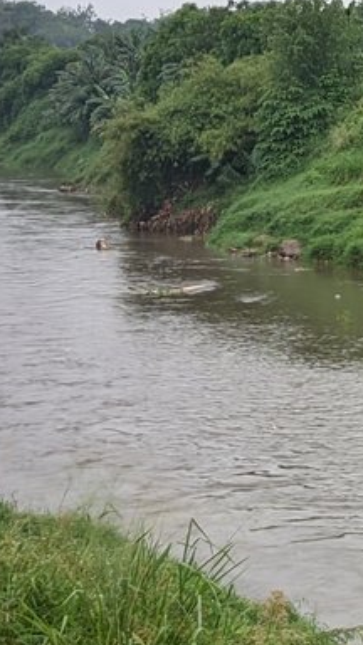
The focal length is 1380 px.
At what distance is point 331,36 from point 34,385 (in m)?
18.3

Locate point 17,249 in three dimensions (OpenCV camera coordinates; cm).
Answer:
(-363, -162, 3047)

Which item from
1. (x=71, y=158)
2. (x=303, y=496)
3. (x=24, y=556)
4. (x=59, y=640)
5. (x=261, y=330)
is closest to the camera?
(x=59, y=640)

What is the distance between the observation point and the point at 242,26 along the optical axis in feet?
128

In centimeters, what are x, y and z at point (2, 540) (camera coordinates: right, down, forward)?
(-99, 120, 762)

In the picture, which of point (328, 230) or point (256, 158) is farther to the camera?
point (256, 158)

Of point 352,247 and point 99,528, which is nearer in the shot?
point 99,528

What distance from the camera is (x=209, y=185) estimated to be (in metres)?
33.1

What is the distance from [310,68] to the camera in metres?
32.4

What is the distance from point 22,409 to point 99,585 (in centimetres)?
877

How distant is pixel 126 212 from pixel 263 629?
1104 inches

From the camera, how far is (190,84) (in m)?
33.7

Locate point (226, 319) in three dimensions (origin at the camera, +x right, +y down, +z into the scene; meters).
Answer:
(0.67, -0.04, 20.64)

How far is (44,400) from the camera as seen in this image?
15.4 meters

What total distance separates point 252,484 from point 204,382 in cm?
459

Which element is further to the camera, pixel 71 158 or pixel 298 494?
pixel 71 158

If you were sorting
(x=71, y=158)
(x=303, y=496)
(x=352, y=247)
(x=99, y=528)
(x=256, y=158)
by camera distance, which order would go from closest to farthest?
(x=99, y=528), (x=303, y=496), (x=352, y=247), (x=256, y=158), (x=71, y=158)

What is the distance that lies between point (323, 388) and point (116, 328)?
526 centimetres

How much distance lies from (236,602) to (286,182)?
23.8 m

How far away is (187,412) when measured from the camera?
14681 mm

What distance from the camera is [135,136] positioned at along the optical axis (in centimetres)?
3221

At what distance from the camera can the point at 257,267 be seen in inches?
1041

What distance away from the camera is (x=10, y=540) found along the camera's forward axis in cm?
732
